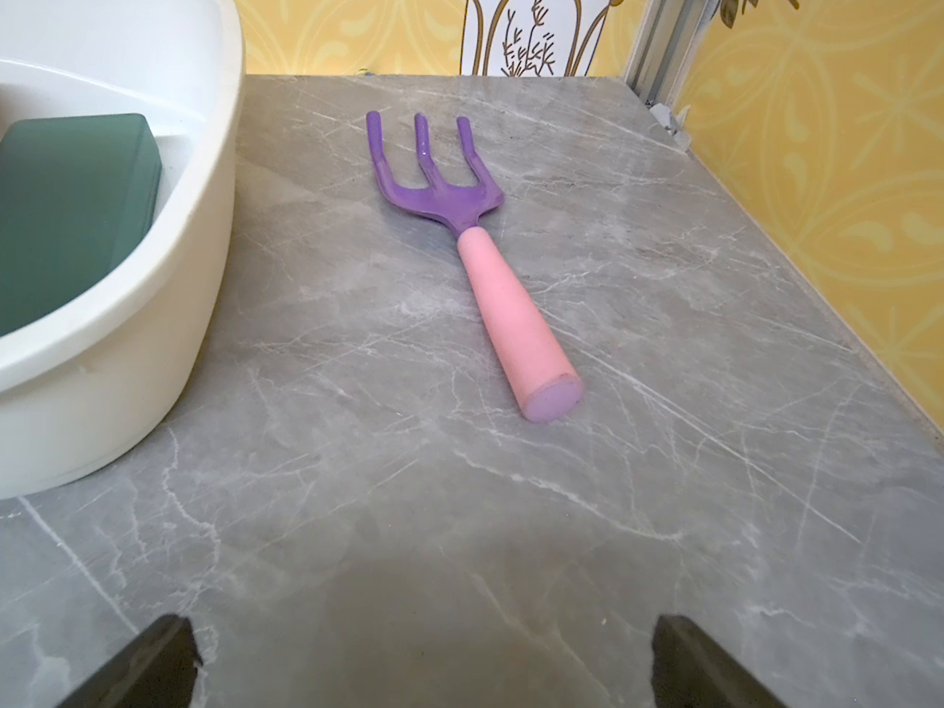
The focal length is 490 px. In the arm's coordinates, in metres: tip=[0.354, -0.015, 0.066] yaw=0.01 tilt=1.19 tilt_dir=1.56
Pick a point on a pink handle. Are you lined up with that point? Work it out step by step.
Pink handle: pixel (542, 379)
Spot straight below the gripper: (397, 705)
Error right in the picture: about 0.052 m
Error up in the picture: about 0.096 m
Picture right, in the arm's axes = (cos(yaw), sin(yaw)) = (cos(0.01), sin(0.01)) = (1.000, 0.010)
Picture up, in the arm's axes = (-sin(yaw), cos(yaw)) = (-0.010, 1.000)
Move = error right * picture right + error up * picture up = 0.052 * (1.000, 0.010) + 0.096 * (-0.010, 1.000) = (0.051, 0.097) m
New position = tip + move = (0.354, -0.015) + (0.051, 0.097) = (0.405, 0.082) m
Length of the move = sqrt(0.051^2 + 0.097^2) = 0.110 m
Lined up (within 0.02 m)? 0.110 >= 0.02, so no
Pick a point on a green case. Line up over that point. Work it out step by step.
Green case: pixel (54, 218)
Spot straight below the gripper: (397, 705)
Error right in the picture: about -0.159 m
Error up in the picture: about 0.161 m
Picture right, in the arm's axes = (cos(yaw), sin(yaw)) = (cos(0.01), sin(0.01)) = (1.000, 0.010)
Picture up, in the arm's axes = (-sin(yaw), cos(yaw)) = (-0.010, 1.000)
Move = error right * picture right + error up * picture up = -0.159 * (1.000, 0.010) + 0.161 * (-0.010, 1.000) = (-0.161, 0.159) m
New position = tip + move = (0.354, -0.015) + (-0.161, 0.159) = (0.193, 0.144) m
Length of the move = sqrt((-0.161)^2 + 0.159^2) = 0.226 m
Already lined up (within 0.02 m)? 0.226 >= 0.02, so no
